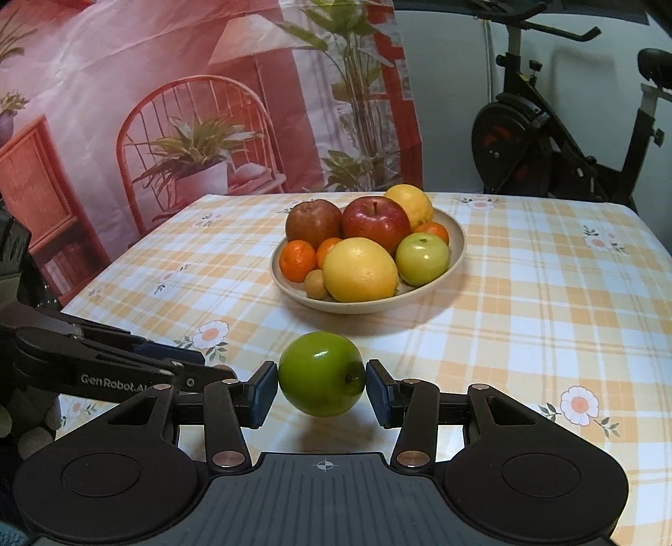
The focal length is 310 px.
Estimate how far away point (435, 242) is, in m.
0.244
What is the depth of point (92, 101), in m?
0.479
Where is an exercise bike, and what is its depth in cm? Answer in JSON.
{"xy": [523, 148], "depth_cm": 92.9}
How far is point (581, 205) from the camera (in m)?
0.328
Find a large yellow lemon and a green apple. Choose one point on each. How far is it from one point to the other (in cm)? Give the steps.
Large yellow lemon: at (358, 270), depth ≈ 23.7 cm
Green apple: at (320, 368), depth ≈ 12.8 cm
Offset in the image plane ≈ 5.6 cm
Depth offset = 23.7 − 12.8 = 10.9 cm
Distance = √(offset in the image plane² + depth offset²) = √(5.6² + 10.9²) = 12.3 cm
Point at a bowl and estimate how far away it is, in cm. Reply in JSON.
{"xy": [332, 308], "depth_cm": 24.4}
